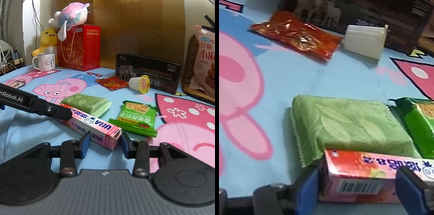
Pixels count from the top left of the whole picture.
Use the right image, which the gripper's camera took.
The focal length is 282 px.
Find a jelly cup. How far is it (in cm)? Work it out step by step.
Position in the image: (365, 40)
Edge pixels: (344, 34), (384, 44)
Size in the image = √((384 − 344)² + (44 − 34)²) = 41 px
Real size ≈ 4.7 cm
Depth = focal length × real size / size in the image = 282 × 4.7 / 41 = 32.3 cm
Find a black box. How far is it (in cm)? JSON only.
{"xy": [355, 6], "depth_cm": 34.5}
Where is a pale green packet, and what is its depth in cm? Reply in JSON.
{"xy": [351, 127], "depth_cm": 17.2}
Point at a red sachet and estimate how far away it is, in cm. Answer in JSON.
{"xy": [298, 35], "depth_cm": 28.4}
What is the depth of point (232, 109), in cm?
17.8
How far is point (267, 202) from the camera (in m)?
0.086
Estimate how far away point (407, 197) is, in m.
0.121
